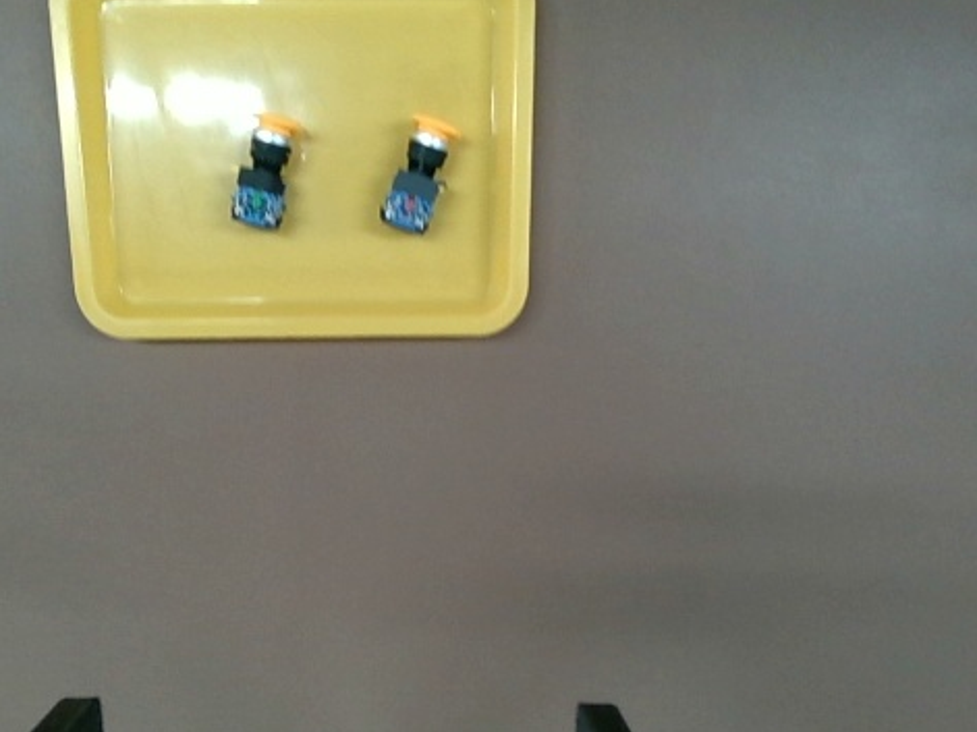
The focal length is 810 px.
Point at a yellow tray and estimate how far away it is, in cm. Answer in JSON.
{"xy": [347, 40], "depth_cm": 57.8}
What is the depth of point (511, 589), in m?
0.669
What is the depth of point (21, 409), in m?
0.635
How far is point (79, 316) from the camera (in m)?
0.619
